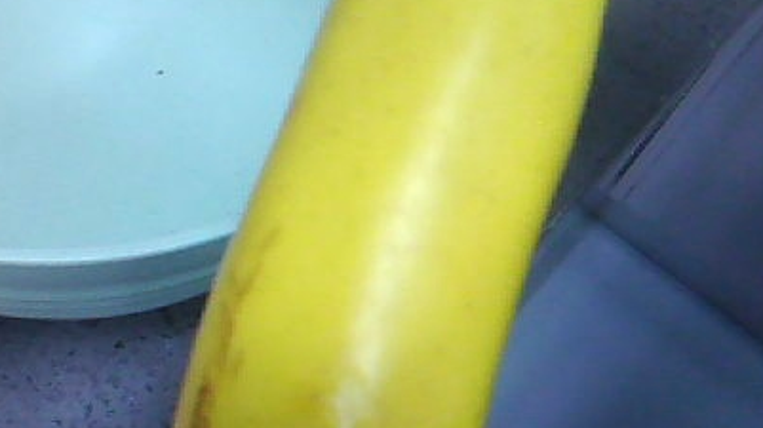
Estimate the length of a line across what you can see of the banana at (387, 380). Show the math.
True size: about 3.6 cm
Endpoints: (199, 336), (489, 405)
Apparent size = sqrt((489 - 199)^2 + (405 - 336)^2) = 298 px
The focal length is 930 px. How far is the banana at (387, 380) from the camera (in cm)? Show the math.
Distance from the camera = focal length * true size / apparent size = 930 * 3.6 / 298 = 11.2 cm
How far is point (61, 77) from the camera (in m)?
0.300
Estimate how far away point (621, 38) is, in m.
0.360
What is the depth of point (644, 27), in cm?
36.4
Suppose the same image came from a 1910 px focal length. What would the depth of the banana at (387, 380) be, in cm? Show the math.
Distance from the camera = focal length * true size / apparent size = 1910 * 3.6 / 298 = 23.1 cm
